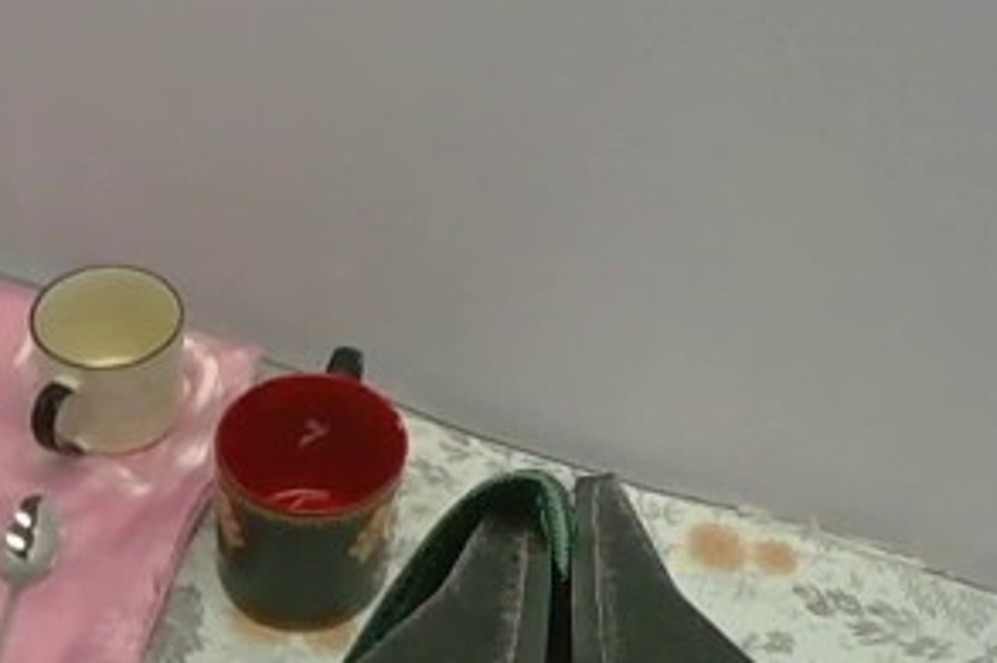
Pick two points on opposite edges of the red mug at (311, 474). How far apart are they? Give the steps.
Real span ≈ 14.4 cm
Opposite edges: (311, 375), (311, 627)
Span in the image = 627 − 375 = 252 px
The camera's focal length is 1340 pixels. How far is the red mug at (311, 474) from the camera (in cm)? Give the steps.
Depth = focal length × real span / span in the image = 1340 × 14.4 / 252 = 76.6 cm
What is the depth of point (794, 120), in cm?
72.5
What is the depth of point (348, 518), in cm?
71.3
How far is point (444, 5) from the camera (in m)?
0.73
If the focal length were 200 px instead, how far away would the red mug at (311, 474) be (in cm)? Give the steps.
Depth = focal length × real span / span in the image = 200 × 14.4 / 252 = 11.4 cm
